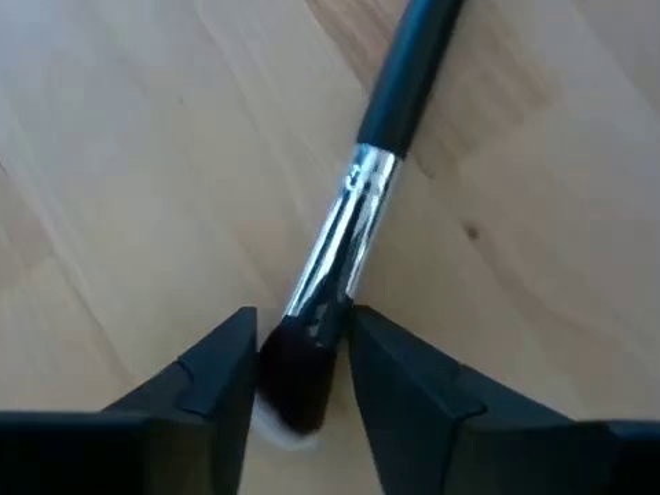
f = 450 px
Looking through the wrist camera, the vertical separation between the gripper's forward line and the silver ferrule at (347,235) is 0.024 metres up.
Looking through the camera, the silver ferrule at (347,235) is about 0.101 metres away.
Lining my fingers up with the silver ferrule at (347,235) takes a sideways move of 0.009 metres to the right.
